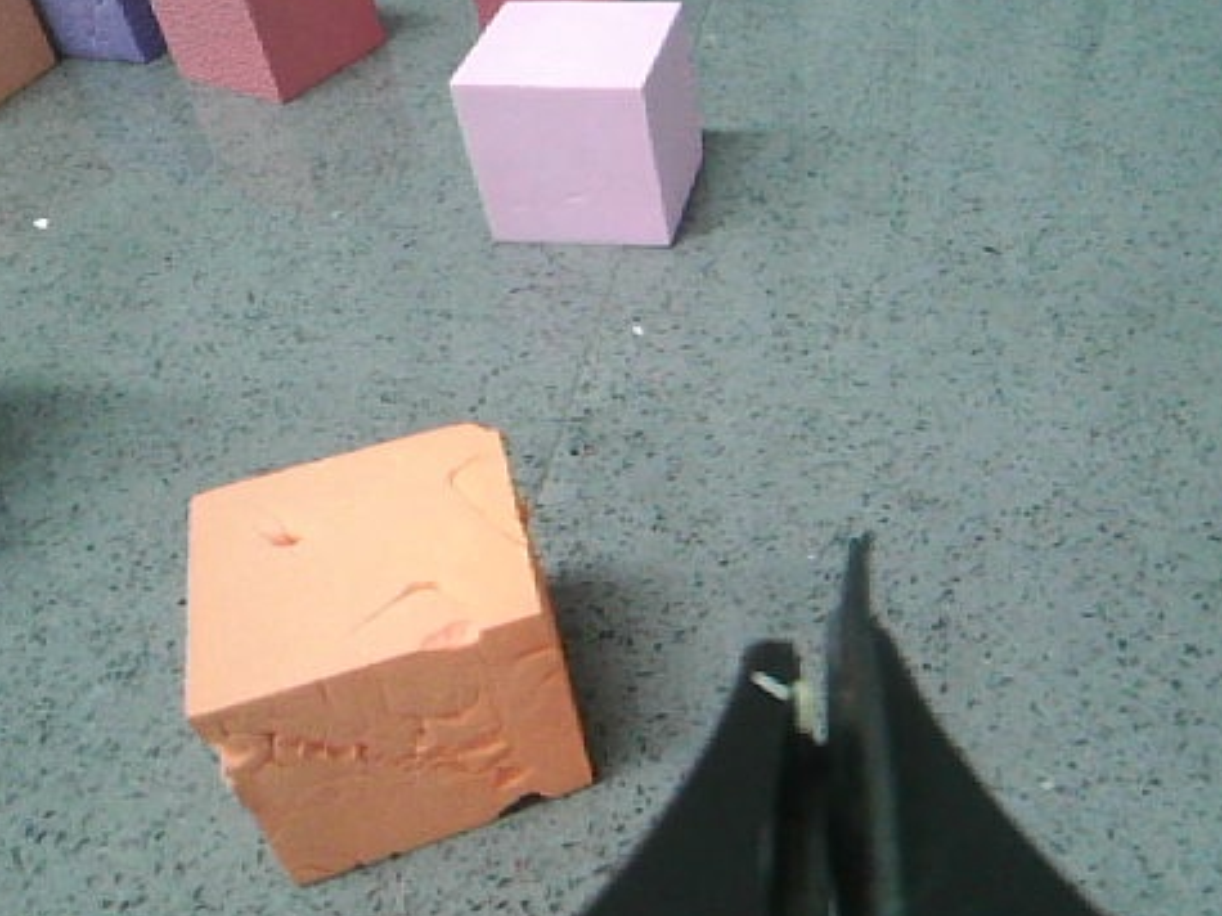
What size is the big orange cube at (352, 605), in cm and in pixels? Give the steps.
Actual span ≈ 8.2 cm
Endpoints: (310, 463), (424, 842)
Span in the image = √((424 − 310)² + (842 − 463)²) = 396 px
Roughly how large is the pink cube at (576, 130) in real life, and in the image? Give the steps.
Actual span ≈ 8.0 cm
Endpoints: (576, 3), (576, 240)
Span in the image = 240 − 3 = 237 px
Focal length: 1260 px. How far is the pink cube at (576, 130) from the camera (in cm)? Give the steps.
Depth = focal length × actual span ÷ span in the image = 1260 × 8.0 ÷ 237 = 42.5 cm
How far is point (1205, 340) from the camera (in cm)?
37.6
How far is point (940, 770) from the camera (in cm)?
8.8
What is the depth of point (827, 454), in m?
0.349
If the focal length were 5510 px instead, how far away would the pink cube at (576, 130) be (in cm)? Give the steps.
Depth = focal length × actual span ÷ span in the image = 5510 × 8.0 ÷ 237 = 186.0 cm
